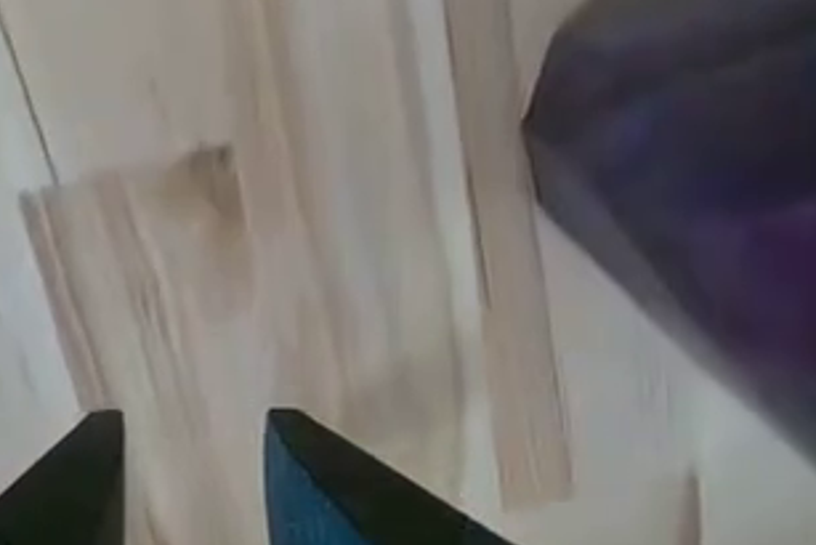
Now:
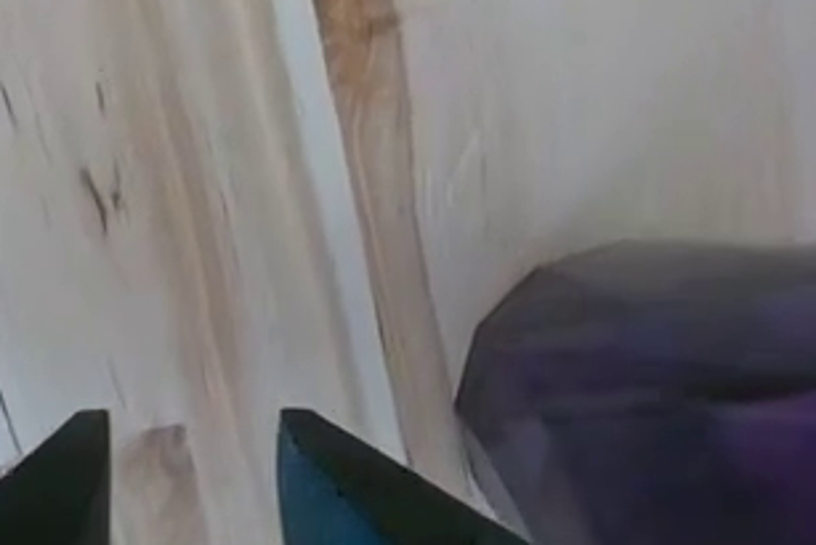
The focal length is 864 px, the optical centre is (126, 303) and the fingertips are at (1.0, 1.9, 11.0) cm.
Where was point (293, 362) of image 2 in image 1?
[351, 73]
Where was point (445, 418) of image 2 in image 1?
[511, 141]
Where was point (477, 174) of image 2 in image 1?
out of view
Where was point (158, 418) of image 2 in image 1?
[203, 139]
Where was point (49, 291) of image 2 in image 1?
out of view
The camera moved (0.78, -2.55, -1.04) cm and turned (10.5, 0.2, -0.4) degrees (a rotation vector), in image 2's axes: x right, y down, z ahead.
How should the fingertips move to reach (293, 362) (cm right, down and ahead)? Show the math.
Match in image 1: (351, 73)
Lens distortion: small
Corrected for the turn = (351, 73) rotated by (-10.5, -0.2, 0.4) degrees = (342, 238)
Shift in y = 238 - 362 = -124 px
Pixels from centre = 238 - 303 = -65 px
Depth = (focal length * move down - pixels from centre * move ahead) / shift = (864 * (-2.55) - (-65) * (-1.04)) / (-124) = (-2203.2 - 67.6) / (-124) = -2270.8 / (-124) = 18.3 cm
Right of the camera = (x - centre x) * depth / focal length = (293 - 126) * 18.3 / 864 = 3.5 cm
Down from the camera = (y - centre y) * depth / focal length = (362 - 303) * 18.3 / 864 = 1.2 cm
From the fingertips = (right, down, depth) - fingertips = (3.5, 1.2, 18.3) - (1.0, 1.9, 11.0) = (2.5, -0.7, 7.3) cm
Between the fingers? no
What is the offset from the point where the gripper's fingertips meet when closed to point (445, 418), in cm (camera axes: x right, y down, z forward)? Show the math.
Match in image 1: (511, 141)
Lens distortion: small
Corrected for the turn = (511, 141) rotated by (-10.5, -0.2, 0.4) degrees = (501, 304)
Shift in y = 304 - 418 = -114 px
Pixels from centre = 304 - 303 = 1 px
Depth = (focal length * move down - pixels from centre * move ahead) / shift = (864 * (-2.55) - 1 * (-1.04)) / (-114) = (-2203.2 - (-1.04)) / (-114) = -2202.16 / (-114) = 19.3 cm
Right of the camera = (x - centre x) * depth / focal length = (445 - 126) * 19.3 / 864 = 7.1 cm
Down from the camera = (y - centre y) * depth / focal length = (418 - 303) * 19.3 / 864 = 2.6 cm
From the fingertips = (right, down, depth) - fingertips = (7.1, 2.6, 19.3) - (1.0, 1.9, 11.0) = (6.1, 0.7, 8.3) cm
Between the fingers? no
